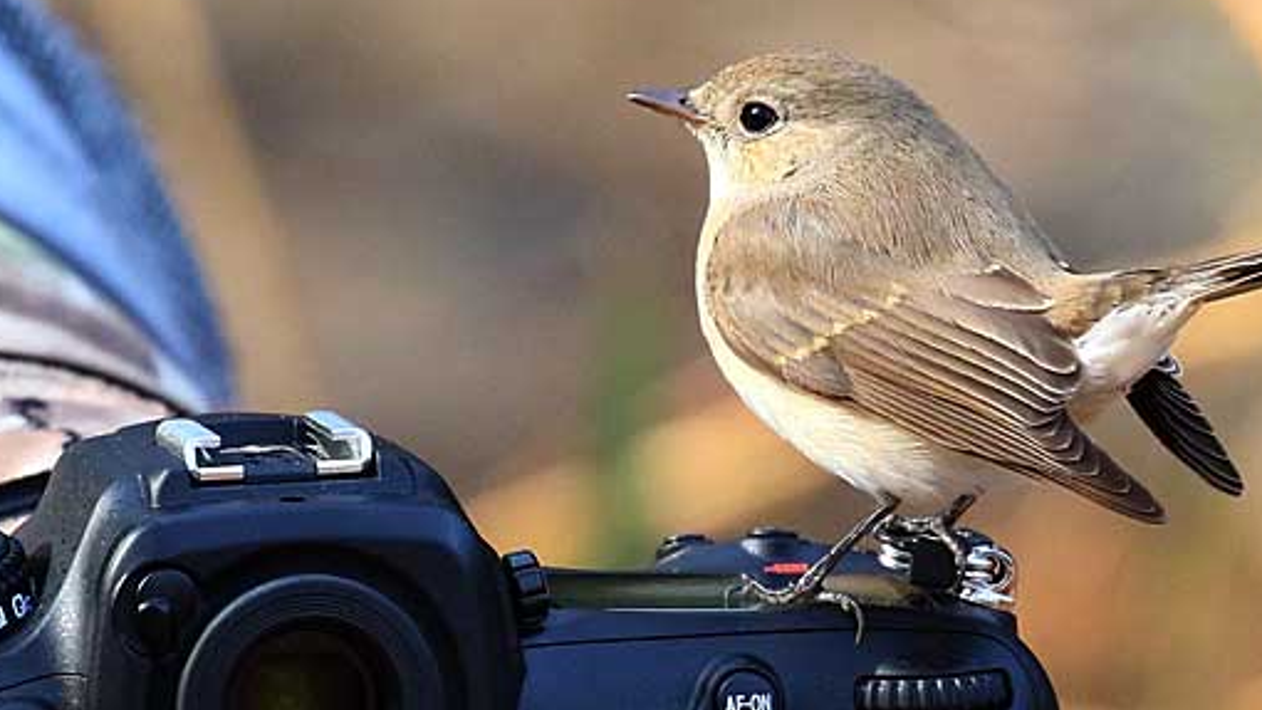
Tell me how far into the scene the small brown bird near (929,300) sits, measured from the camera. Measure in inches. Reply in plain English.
29.7 inches, roughly.
